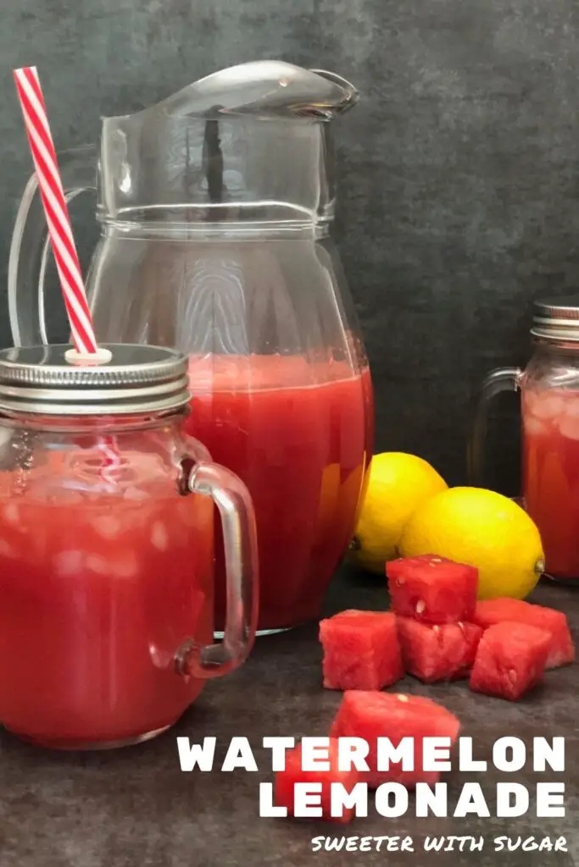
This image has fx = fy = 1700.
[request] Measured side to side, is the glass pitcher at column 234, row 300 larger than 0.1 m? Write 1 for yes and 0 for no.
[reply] 1
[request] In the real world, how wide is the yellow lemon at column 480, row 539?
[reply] approximately 0.064 m
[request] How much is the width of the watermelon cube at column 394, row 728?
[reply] approximately 0.036 m
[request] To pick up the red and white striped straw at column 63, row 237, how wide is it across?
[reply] approximately 0.007 m
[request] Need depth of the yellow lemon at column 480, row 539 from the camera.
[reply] approximately 0.777 m
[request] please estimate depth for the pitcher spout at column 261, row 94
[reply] approximately 0.701 m
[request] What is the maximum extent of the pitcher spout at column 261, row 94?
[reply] approximately 0.090 m
